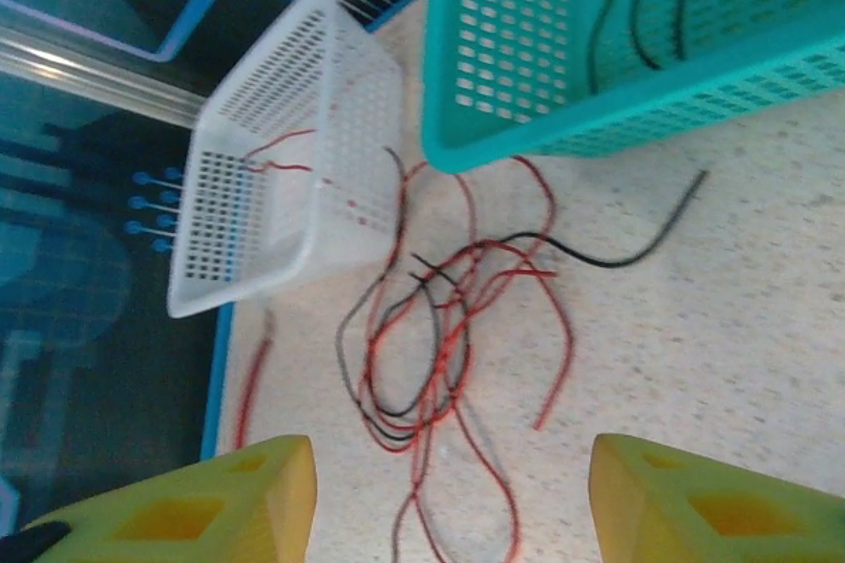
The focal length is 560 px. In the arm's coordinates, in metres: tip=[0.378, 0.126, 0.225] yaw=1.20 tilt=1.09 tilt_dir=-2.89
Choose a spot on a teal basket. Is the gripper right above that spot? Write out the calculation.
Teal basket: pixel (591, 33)
Where the gripper would land: (841, 452)
Offset right in the image: about -0.079 m
Offset up in the image: about 0.255 m
Image right, in the arm's axes = (cos(yaw), sin(yaw)) = (cos(1.20), sin(1.20)) = (0.362, 0.932)
Image up, in the arm's axes = (-sin(yaw), cos(yaw)) = (-0.932, 0.362)
Move = offset right * image right + offset up * image up = -0.079 * (0.362, 0.932) + 0.255 * (-0.932, 0.362) = (-0.266, 0.019) m
Goal = tip + move = (0.378, 0.126) + (-0.266, 0.019) = (0.112, 0.145) m
Distance to move = sqrt((-0.266)^2 + 0.019^2) = 0.267 m
Lined up (within 0.02 m)? 0.267 >= 0.02, so no
